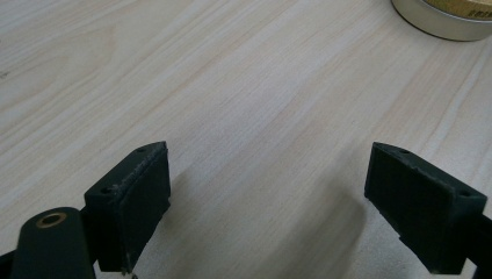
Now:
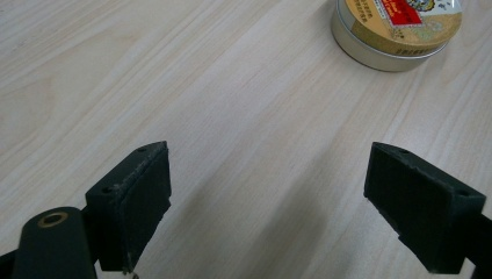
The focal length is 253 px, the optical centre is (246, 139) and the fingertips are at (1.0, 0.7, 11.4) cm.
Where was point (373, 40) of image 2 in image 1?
[441, 1]
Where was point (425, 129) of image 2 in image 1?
out of view
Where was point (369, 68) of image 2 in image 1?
[432, 36]
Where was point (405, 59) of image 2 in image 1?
[478, 24]
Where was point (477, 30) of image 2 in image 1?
out of view
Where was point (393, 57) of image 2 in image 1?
[464, 21]
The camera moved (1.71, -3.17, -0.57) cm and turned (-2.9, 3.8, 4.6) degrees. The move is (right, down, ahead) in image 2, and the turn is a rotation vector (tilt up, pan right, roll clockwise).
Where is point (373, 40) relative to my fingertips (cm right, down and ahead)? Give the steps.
Match in image 1: (441, 1)
Lens distortion: small
With the camera's turn undone = (441, 1) rotated by (2.9, -3.8, -4.6) degrees = (409, -24)
Shift in y = -24 - 40 = -64 px
Pixels from centre = -24 - 139 = -163 px
Depth = (focal length * move down - pixels from centre * move ahead) / shift = (253 * (-3.17) - (-163) * (-0.57)) / (-64) = (-802.01 - 92.91) / (-64) = -894.92 / (-64) = 14.0 cm
Right of the camera = (x - centre x) * depth / focal length = (373 - 246) * 14.0 / 253 = 7.0 cm
Down from the camera = (y - centre y) * depth / focal length = (40 - 139) * 14.0 / 253 = -5.5 cm
Offset = (right, down, depth) - fingertips = (7.0, -5.5, 14.0) - (1.0, 0.7, 11.4) = (6.0, -6.2, 2.6) cm
Between the fingers? no
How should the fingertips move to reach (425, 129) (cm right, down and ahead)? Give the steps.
Match in image 1: out of view, so can't triangulate
Depth by eye: about 14.3 cm
Right of the camera = (x - centre x) * depth / focal length = (425 - 246) * 14.3 / 253 = 10.1 cm
Down from the camera = (y - centre y) * depth / focal length = (129 - 139) * 14.3 / 253 = -0.6 cm
Offset = (right, down, depth) - fingertips = (10.1, -0.6, 14.3) - (1.0, 0.7, 11.4) = (9.1, -1.3, 2.9) cm
Between the fingers? no
